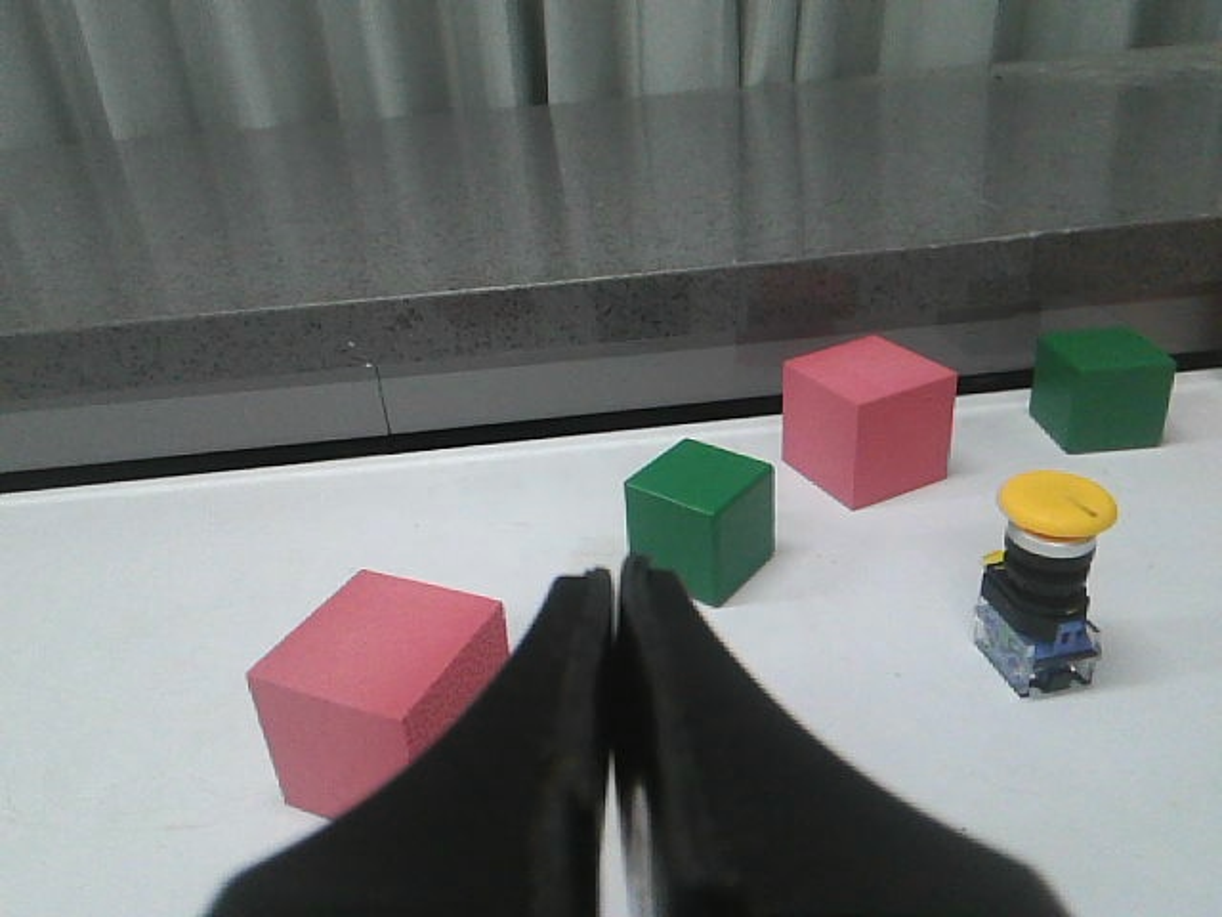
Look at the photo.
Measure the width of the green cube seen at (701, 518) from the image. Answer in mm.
66 mm
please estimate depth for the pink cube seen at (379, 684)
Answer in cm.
29.5 cm
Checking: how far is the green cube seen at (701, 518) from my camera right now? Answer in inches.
15.3 in
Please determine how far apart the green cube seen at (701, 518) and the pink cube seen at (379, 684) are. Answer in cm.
15.0 cm
